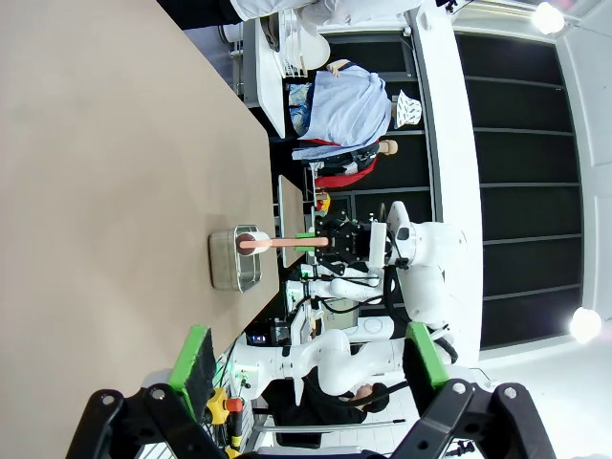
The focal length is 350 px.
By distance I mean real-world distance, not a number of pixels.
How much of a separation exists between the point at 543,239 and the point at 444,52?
3.041 meters

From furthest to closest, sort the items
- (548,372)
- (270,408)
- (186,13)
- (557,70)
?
(557,70), (548,372), (270,408), (186,13)

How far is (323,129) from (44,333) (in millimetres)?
1998

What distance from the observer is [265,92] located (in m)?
1.343

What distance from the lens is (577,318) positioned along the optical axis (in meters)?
3.985

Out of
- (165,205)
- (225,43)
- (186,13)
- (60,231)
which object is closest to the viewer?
(60,231)

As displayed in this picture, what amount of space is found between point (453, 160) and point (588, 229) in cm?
243.4

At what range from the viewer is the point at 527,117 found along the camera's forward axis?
4.120 meters

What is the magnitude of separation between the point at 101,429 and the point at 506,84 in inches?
216.51

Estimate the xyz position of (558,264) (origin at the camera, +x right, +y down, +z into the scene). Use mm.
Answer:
(3791, 442, 4210)

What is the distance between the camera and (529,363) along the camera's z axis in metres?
3.960

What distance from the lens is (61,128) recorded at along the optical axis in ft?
0.839

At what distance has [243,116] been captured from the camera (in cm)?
91.9

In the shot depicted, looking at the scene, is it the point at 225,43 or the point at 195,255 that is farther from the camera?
the point at 225,43

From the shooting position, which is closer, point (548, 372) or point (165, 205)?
point (165, 205)

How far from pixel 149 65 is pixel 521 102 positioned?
528.0cm

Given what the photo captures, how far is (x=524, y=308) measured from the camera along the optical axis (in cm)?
434.0

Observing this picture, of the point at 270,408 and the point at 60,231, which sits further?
the point at 270,408

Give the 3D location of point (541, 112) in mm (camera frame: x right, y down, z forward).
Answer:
(3502, -1812, 4079)

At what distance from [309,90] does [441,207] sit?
3.023 m

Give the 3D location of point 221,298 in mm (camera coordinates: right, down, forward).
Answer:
(-164, 125, 660)

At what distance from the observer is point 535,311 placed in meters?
4.315

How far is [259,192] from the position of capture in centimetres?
105.0
